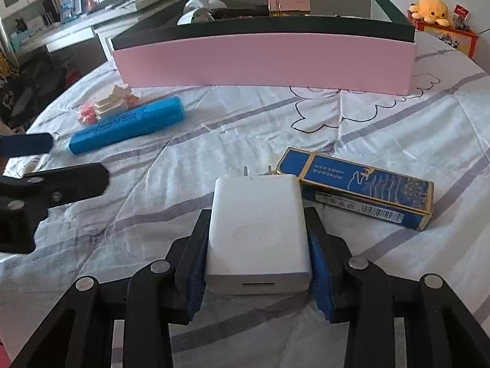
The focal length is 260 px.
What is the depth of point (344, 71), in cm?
18.7
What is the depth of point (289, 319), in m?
0.08
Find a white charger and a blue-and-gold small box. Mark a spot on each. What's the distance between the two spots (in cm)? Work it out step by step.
White charger: pixel (258, 244), depth ≈ 9.2 cm
Blue-and-gold small box: pixel (375, 193), depth ≈ 10.8 cm
Difference across the image ≈ 5.5 cm
Depth difference = 10.8 - 9.2 = 1.6 cm
Straight-line distance = √(difference across the image² + depth difference²) = √(5.5² + 1.6²) = 5.7 cm
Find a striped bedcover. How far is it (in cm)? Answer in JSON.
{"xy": [260, 353], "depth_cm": 7.5}
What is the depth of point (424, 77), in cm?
20.0
